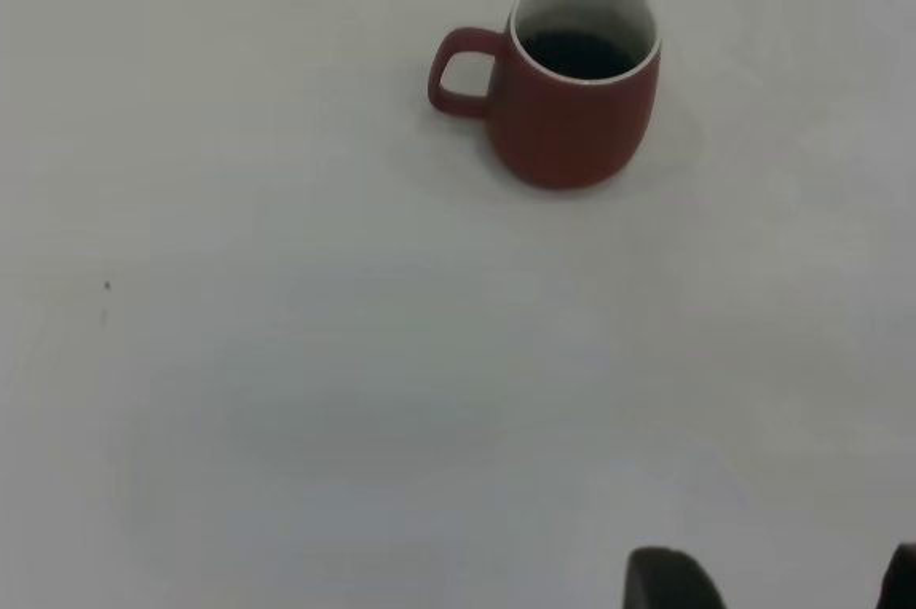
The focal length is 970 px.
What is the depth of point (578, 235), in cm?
56.2
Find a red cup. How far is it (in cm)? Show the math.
Location: (562, 131)
Edges: (428, 94), (653, 94)
Size in the image = 653 − 428 = 225 px
Actual size ≈ 13.2 cm
Distance from the camera = focal length × actual size / size in the image = 970 × 13.2 / 225 = 56.9 cm
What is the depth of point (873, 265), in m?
0.555
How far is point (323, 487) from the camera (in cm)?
49.7
